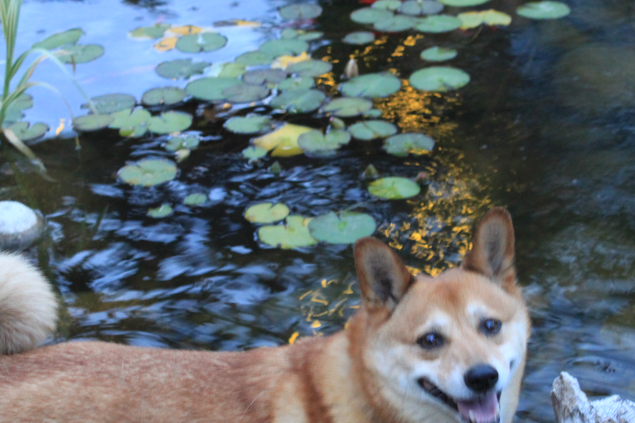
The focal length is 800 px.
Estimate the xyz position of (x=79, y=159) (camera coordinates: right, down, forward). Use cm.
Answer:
(-180, -39, 617)

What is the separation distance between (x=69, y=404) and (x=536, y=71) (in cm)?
545

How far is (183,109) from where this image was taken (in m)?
6.71

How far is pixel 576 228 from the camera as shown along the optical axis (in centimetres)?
516

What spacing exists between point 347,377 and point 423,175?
328cm

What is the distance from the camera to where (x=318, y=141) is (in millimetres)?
6109

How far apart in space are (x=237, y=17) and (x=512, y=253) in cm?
606

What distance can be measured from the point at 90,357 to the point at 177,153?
11.7 ft

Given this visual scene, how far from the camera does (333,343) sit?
277 cm

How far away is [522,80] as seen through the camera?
22.4 ft

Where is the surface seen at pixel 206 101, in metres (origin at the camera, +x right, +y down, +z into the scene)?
(-0.93, -0.92, 6.81)

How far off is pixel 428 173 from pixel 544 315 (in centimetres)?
159

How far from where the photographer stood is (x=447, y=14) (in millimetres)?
7981

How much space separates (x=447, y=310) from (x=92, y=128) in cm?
452

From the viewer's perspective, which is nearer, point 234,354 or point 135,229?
point 234,354

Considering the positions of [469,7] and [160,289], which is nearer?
[160,289]

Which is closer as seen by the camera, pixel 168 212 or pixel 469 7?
pixel 168 212

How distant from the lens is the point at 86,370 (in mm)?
2662

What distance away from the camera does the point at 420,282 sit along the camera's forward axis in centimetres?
270

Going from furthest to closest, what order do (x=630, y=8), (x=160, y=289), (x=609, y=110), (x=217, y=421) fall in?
(x=630, y=8), (x=609, y=110), (x=160, y=289), (x=217, y=421)

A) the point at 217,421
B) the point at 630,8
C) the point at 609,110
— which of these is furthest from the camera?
the point at 630,8

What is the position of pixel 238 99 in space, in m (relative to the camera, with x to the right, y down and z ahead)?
(-0.64, -0.91, 6.63)

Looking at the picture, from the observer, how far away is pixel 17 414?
253cm
